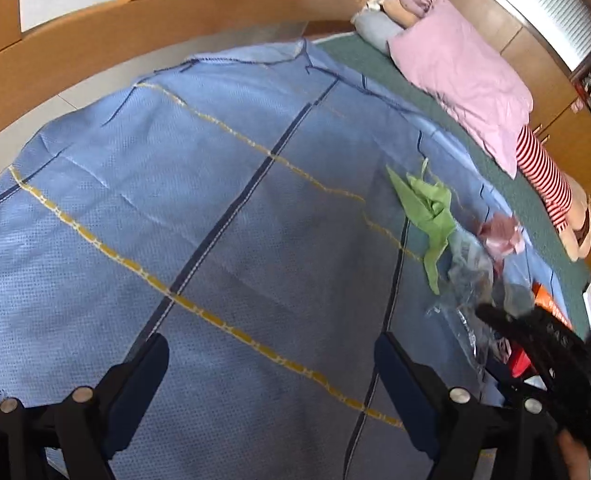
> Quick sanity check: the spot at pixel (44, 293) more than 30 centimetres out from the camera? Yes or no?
No
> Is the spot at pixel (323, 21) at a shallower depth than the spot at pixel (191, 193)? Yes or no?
No
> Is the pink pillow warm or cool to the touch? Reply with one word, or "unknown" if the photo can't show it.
Unknown
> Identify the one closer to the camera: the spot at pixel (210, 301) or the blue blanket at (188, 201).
The spot at pixel (210, 301)
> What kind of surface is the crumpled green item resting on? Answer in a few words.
A blue fabric sheet
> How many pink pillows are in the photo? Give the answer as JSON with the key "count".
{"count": 1}
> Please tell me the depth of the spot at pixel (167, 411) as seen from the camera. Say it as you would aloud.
Thirteen centimetres
